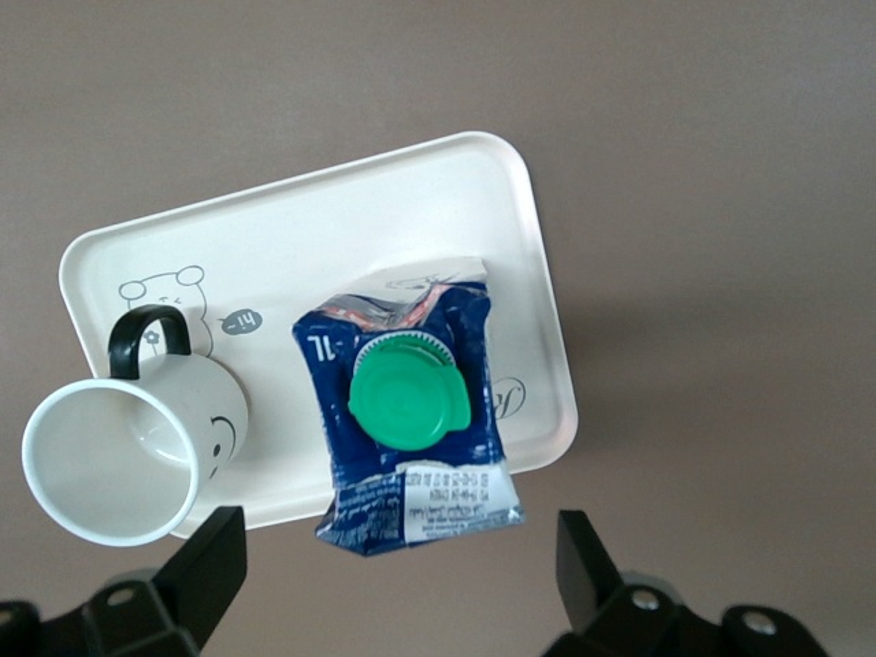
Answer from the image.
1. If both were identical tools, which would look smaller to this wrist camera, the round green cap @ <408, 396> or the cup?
The cup
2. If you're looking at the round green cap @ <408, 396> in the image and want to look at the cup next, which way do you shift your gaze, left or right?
Left
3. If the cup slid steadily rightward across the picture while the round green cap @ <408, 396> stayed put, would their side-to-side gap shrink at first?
Yes
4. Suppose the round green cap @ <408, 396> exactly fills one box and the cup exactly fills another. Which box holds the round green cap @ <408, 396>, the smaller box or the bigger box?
The smaller box
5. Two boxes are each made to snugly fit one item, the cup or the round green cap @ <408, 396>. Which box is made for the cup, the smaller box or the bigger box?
The bigger box
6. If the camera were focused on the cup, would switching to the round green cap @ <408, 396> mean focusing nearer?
Yes
